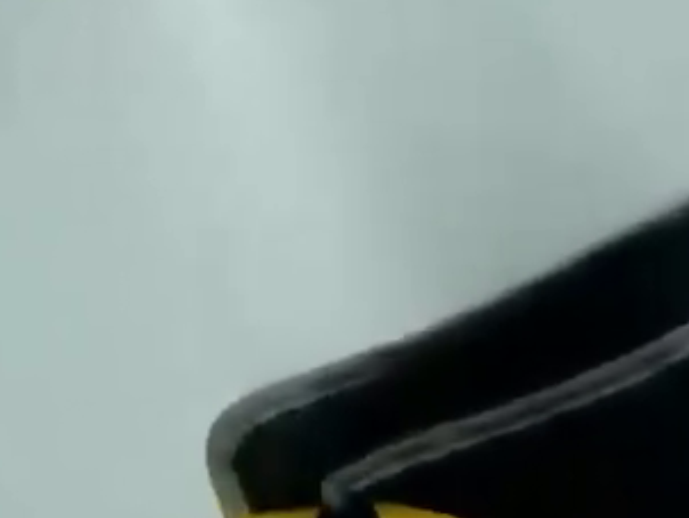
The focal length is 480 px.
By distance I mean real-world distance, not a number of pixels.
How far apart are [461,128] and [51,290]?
171 millimetres

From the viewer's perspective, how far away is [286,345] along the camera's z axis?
0.142 m

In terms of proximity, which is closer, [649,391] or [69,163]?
[649,391]

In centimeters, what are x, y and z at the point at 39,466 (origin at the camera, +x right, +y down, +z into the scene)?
(-12.3, 8.1, 15.3)

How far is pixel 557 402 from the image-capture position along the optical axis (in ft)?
0.351

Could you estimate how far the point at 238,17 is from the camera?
19.3 centimetres

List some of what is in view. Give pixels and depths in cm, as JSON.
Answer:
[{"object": "white table", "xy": [286, 90], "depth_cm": 17.1}]

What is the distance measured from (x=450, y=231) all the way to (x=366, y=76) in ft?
0.217

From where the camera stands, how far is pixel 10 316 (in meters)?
0.179

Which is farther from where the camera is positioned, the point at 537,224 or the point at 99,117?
the point at 99,117

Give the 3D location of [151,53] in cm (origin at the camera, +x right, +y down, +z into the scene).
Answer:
(-9.0, -9.9, 20.2)

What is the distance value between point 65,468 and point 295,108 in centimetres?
16.1

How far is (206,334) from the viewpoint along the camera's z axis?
0.491 ft

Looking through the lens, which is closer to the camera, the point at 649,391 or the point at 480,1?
the point at 649,391

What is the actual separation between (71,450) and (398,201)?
0.487 feet

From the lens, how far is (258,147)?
0.166 meters

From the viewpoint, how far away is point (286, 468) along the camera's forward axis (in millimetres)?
108

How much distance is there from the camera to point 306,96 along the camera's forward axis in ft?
0.550
